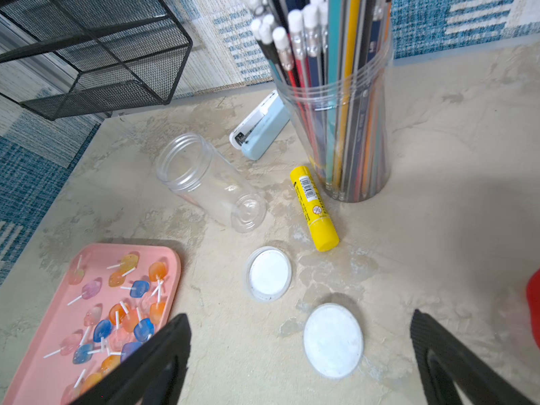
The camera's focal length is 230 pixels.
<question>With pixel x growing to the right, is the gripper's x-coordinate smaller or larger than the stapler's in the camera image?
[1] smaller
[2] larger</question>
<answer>[2] larger</answer>
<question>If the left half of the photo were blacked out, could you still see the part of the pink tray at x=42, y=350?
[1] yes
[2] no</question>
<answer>[2] no</answer>
